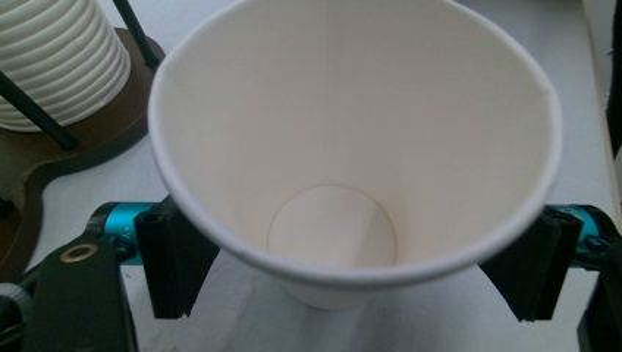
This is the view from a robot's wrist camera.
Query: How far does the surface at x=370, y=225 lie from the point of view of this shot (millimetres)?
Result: About 134 millimetres.
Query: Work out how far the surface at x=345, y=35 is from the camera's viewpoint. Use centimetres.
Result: It's about 8.9 centimetres away.
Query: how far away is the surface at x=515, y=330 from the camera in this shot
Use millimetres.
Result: It's roughly 119 millimetres from the lens.
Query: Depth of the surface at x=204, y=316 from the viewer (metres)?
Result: It's about 0.123 metres away.
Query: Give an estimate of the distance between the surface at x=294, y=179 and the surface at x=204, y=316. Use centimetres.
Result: Somewhere around 6.4 centimetres.
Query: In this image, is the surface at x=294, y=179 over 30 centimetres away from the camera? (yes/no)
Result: No.
